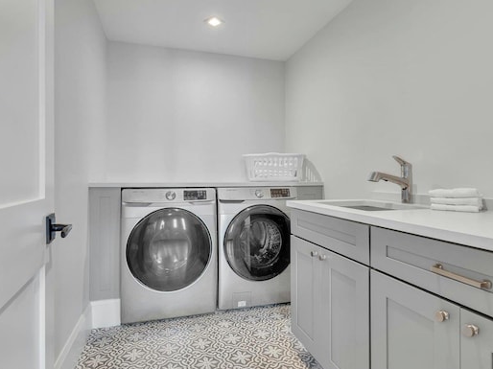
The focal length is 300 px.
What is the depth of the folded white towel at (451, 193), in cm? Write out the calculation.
Edge pixels: (428, 192), (479, 192)
Real size ≈ 22.3 cm
Size in the image = 479 − 428 = 51 px
Distance = focal length × real size ÷ size in the image = 300 × 22.3 ÷ 51 = 131.2 cm
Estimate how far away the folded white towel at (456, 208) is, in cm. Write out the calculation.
Edge pixels: (430, 207), (482, 209)
Real size ≈ 22.5 cm
Size in the image = √((482 − 430)² + (209 − 207)²) = 52 px
Distance = focal length × real size ÷ size in the image = 300 × 22.5 ÷ 52 = 129.8 cm
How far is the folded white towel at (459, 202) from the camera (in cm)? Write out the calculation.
Edge pixels: (430, 201), (483, 201)
Real size ≈ 22.8 cm
Size in the image = 483 − 430 = 53 px
Distance = focal length × real size ÷ size in the image = 300 × 22.8 ÷ 53 = 129.1 cm
